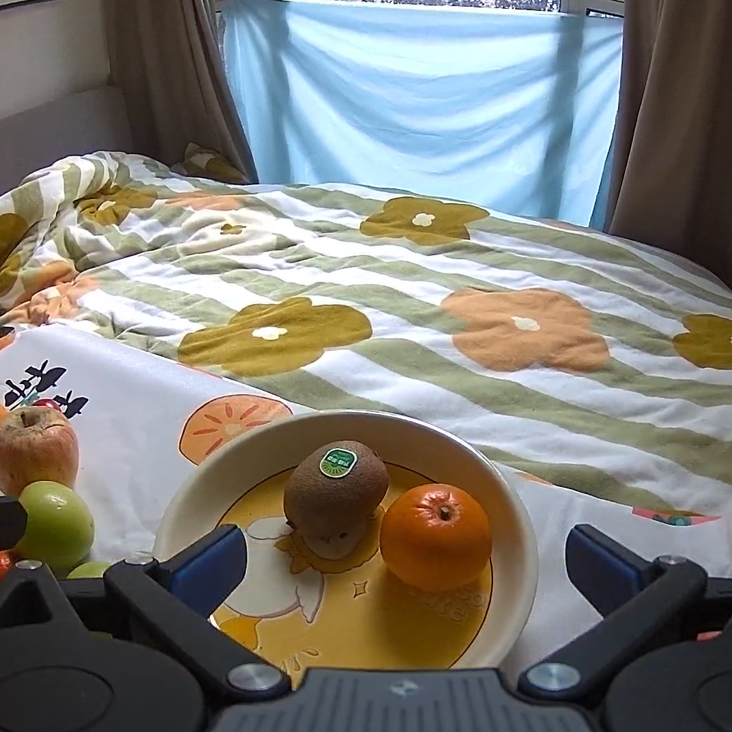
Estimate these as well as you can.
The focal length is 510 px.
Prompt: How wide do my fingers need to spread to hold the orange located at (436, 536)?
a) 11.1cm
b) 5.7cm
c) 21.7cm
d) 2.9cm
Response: b)

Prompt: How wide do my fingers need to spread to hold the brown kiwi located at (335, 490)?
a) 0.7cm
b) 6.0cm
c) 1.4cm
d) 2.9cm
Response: b)

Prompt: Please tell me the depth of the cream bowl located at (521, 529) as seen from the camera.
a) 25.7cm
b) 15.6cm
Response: a)

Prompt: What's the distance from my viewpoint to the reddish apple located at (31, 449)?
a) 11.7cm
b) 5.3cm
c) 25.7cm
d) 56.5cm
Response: c)

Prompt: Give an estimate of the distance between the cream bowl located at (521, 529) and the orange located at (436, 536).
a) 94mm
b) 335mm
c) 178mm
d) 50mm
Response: d)

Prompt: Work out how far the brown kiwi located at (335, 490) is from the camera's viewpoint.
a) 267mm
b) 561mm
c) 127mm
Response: a)

